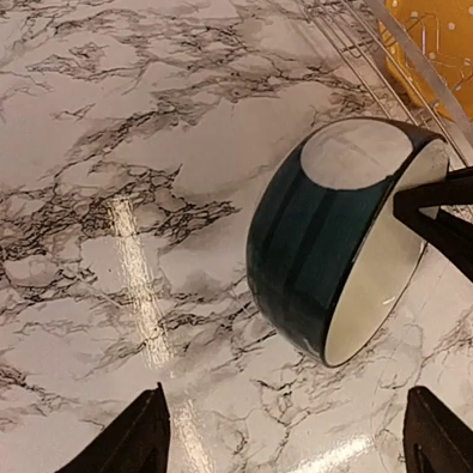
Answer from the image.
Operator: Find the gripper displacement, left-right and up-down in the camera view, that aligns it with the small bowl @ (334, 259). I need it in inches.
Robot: right by 0.6, then up by 0.6
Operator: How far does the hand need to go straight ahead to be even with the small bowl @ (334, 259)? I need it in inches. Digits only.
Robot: 1.9
